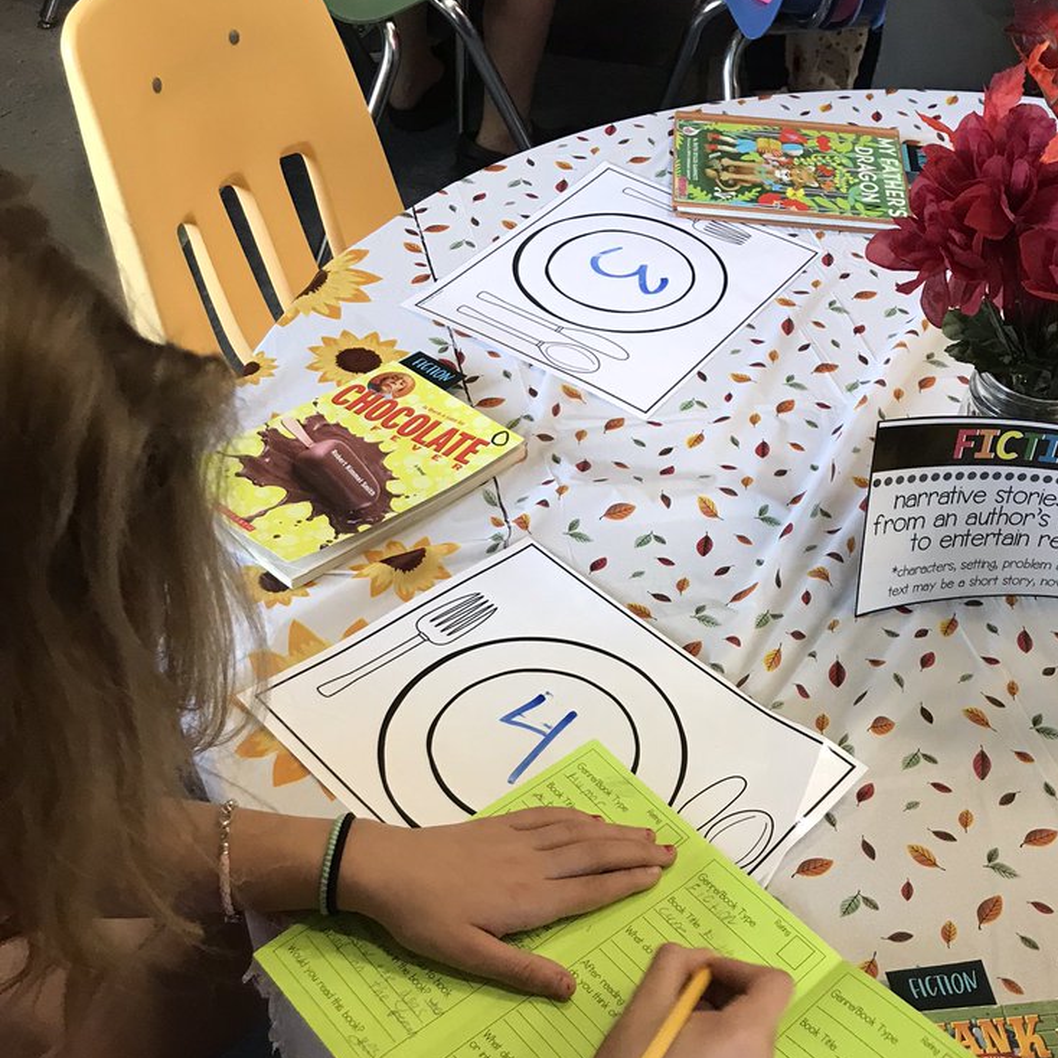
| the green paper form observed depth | 76.8 centimeters |
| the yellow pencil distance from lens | 73.6 centimeters |
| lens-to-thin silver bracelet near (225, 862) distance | 83.9 centimeters |
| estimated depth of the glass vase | 95.3 centimeters |
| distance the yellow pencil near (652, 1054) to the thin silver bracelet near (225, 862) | 23.9 centimeters |
